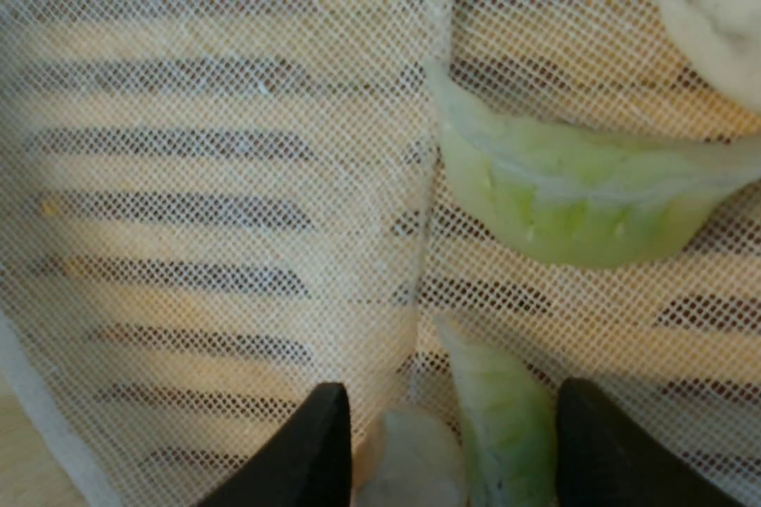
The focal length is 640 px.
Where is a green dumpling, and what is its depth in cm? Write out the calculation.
Pixel: (504, 421)
Edge pixels: (460, 417), (554, 400)
Size in pixels = sqrt((554 - 460)**2 + (417 - 400)**2) = 96 px
True size ~ 1.8 cm
Depth = focal length * true size / size in pixels = 640 * 1.8 / 96 = 12.0 cm
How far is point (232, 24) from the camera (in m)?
0.122
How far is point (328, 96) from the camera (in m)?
0.120
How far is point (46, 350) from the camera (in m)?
0.140
